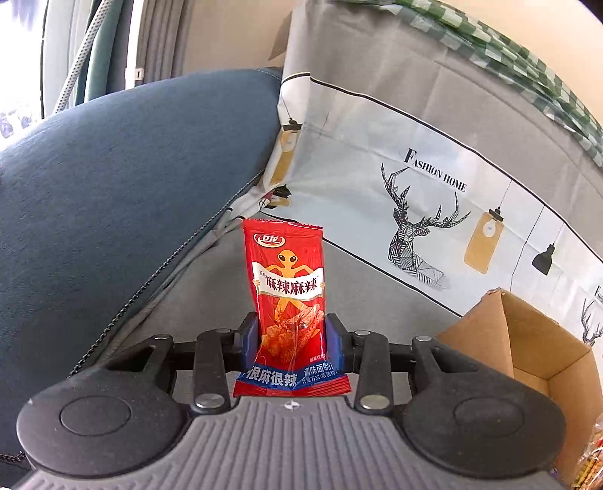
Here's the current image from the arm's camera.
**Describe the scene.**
A dark gripper holds a red snack packet with Chinese writing and a yellow cartoon figure in front of grey and white fabric printed with a deer and hanging lamps. A blue padded surface with dark piping is on the left, and an open cardboard box is on the right. Green checked cloth runs along the top right.

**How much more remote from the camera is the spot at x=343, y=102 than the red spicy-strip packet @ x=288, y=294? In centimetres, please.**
Approx. 28.9cm

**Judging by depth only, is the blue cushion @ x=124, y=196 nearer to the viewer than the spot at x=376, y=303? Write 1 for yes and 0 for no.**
1

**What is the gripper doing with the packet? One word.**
Holding

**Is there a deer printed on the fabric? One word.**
Yes

